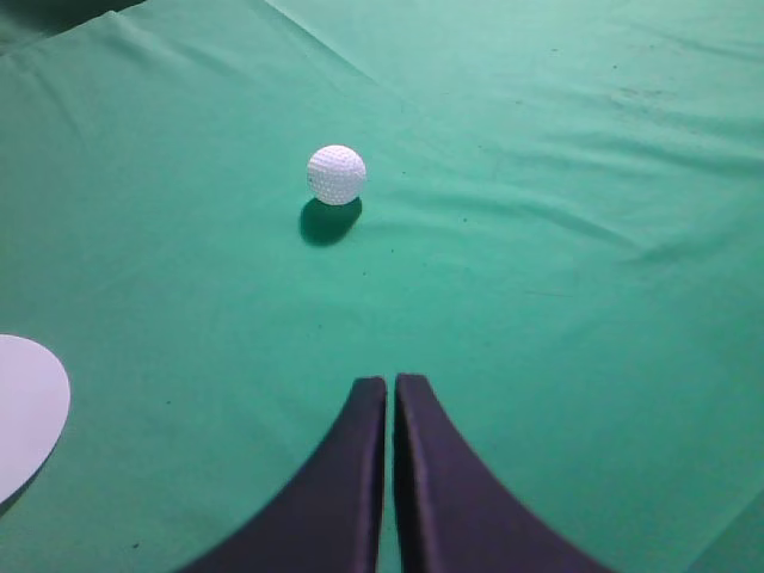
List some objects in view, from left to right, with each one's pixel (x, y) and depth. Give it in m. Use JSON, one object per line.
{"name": "white round plate", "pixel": [35, 392], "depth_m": 0.327}
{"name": "white golf ball", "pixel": [337, 174], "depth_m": 0.376}

